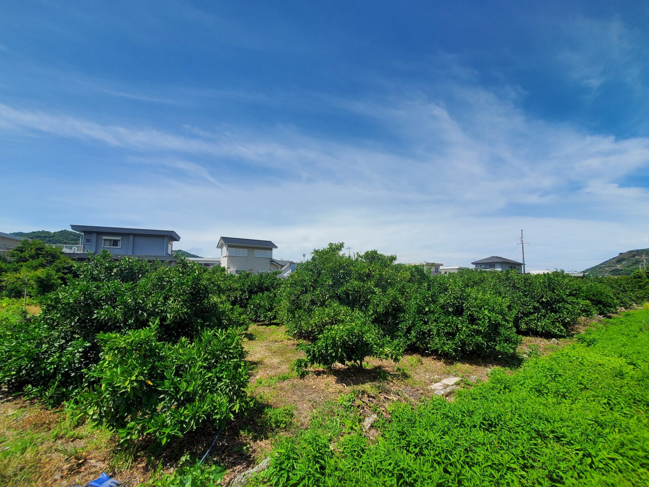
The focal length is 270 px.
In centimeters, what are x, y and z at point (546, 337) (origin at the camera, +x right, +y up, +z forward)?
(950, -410, 1165)

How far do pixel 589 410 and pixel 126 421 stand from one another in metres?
6.95

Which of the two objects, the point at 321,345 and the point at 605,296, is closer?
the point at 321,345

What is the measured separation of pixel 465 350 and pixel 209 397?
7298 mm

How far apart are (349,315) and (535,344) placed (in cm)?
841

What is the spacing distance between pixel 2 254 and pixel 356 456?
106 feet

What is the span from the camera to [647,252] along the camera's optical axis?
66518 millimetres

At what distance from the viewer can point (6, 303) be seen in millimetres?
9358

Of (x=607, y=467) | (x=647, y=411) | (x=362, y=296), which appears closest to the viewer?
(x=607, y=467)

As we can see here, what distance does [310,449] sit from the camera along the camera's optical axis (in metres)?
3.27

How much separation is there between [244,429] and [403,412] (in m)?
2.57

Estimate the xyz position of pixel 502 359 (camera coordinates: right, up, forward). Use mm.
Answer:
(5429, -3604, 8233)

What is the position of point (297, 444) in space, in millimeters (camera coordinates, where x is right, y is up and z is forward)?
(-374, -2794, 3674)

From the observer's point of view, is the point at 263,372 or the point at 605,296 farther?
the point at 605,296

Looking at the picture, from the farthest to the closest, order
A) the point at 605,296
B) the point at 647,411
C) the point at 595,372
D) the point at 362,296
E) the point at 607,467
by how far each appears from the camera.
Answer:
the point at 605,296
the point at 362,296
the point at 595,372
the point at 647,411
the point at 607,467

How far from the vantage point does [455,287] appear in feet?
29.8

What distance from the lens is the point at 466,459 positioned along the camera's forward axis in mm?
3054

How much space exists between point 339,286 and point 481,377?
5.40 m

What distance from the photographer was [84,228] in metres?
24.4

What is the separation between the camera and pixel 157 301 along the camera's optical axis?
553 cm

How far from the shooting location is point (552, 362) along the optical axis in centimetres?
699

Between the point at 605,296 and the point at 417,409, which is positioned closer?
the point at 417,409

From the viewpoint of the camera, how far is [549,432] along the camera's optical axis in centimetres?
355
